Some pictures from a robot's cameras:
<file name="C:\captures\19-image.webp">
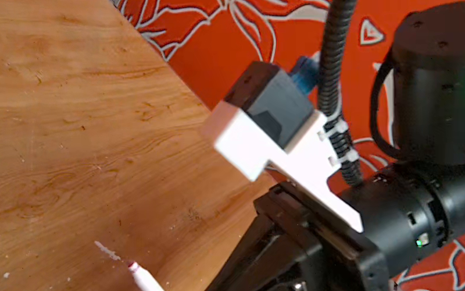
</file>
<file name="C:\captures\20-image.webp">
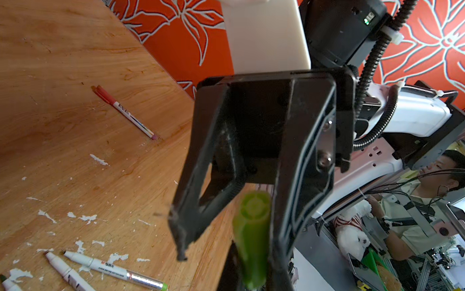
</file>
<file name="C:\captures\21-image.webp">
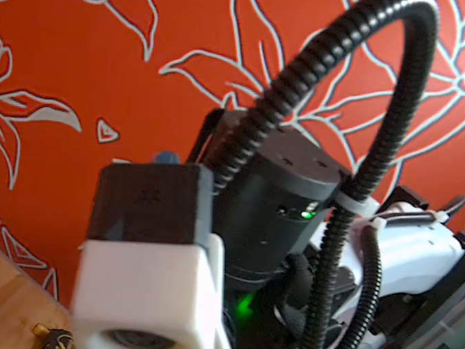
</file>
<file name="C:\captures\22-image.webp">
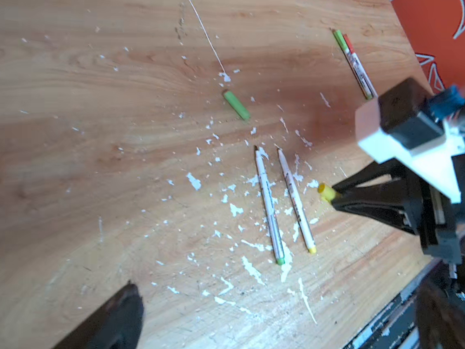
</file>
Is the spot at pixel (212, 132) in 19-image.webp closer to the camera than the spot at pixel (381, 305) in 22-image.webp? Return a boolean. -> true
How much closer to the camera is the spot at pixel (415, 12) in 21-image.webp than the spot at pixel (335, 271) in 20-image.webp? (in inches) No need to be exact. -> 22
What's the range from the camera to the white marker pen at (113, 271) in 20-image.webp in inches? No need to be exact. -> 12
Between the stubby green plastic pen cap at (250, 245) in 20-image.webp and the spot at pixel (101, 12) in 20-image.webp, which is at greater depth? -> spot at pixel (101, 12) in 20-image.webp
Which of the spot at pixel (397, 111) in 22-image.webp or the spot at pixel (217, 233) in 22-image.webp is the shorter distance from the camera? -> spot at pixel (397, 111) in 22-image.webp
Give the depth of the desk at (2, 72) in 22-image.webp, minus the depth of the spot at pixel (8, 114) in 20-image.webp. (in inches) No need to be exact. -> -2
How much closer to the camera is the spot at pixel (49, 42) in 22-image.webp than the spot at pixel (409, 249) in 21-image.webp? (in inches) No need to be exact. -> 5
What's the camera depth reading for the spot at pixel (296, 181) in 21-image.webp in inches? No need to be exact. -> 8
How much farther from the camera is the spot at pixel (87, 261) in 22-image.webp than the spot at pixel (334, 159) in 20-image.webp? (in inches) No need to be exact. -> 6
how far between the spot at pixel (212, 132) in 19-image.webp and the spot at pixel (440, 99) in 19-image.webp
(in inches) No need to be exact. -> 4
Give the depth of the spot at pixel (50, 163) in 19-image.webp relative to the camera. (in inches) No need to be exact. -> 15
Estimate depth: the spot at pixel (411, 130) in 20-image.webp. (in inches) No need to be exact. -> 12
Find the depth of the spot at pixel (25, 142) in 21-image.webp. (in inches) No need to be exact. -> 30
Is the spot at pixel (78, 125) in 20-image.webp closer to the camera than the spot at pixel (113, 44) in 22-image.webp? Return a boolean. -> false
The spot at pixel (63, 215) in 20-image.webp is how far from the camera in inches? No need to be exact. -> 12
